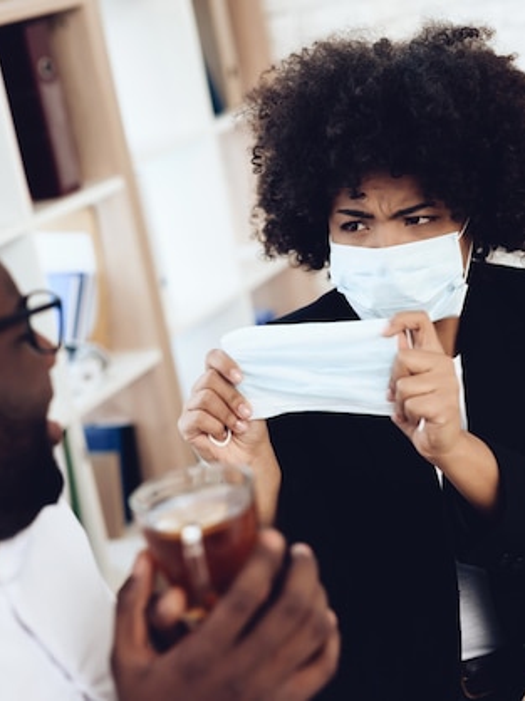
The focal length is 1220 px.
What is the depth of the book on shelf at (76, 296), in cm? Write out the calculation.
Edge pixels: (49, 231), (74, 354)
Real size ≈ 28.0 cm
Size in the image = √((74 − 49)² + (354 − 231)²) = 126 px
Distance from the camera = focal length × real size / size in the image = 1220 × 28.0 / 126 = 271.1 cm
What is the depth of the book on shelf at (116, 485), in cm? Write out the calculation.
Edge pixels: (104, 422), (119, 535)
Real size ≈ 26.7 cm
Size in the image = √((119 − 104)² + (535 − 422)²) = 114 px
Distance from the camera = focal length × real size / size in the image = 1220 × 26.7 / 114 = 285.7 cm
